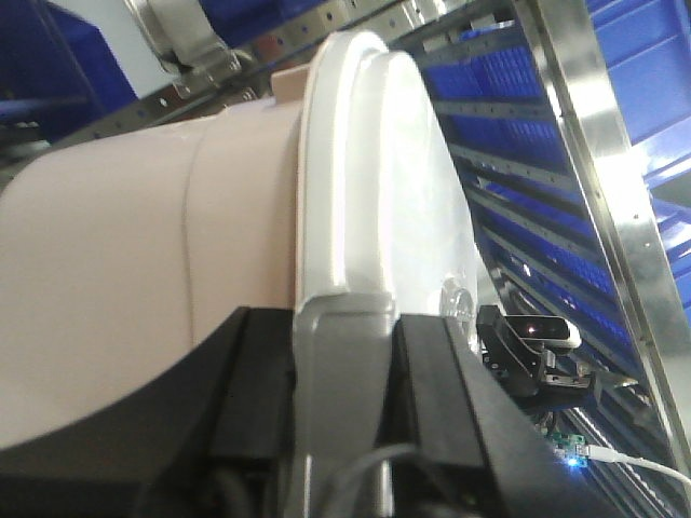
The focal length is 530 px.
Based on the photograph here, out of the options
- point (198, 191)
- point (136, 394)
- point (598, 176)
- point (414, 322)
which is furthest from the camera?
point (598, 176)

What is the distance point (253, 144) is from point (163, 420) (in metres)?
0.082

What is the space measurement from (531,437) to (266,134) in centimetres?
9.4

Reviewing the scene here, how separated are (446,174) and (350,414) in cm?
11.2

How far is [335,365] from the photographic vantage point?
3.85 inches

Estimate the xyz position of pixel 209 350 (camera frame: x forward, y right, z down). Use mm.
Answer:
(87, -20, 19)

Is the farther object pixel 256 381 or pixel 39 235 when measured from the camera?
pixel 39 235

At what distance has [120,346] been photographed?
0.463 feet

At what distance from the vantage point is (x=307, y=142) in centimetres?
11.5

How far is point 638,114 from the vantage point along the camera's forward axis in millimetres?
847

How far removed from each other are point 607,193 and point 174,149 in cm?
81.3

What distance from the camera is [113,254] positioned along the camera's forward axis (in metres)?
0.143

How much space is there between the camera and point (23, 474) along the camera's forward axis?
0.052 metres

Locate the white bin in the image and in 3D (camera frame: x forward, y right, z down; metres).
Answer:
[131, 271], at (0.140, -0.053, 0.010)

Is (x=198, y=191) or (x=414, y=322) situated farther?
(x=198, y=191)

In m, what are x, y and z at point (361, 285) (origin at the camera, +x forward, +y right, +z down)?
(0.101, 0.005, 0.010)

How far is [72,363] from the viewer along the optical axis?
0.481ft

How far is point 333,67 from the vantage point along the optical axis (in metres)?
0.120
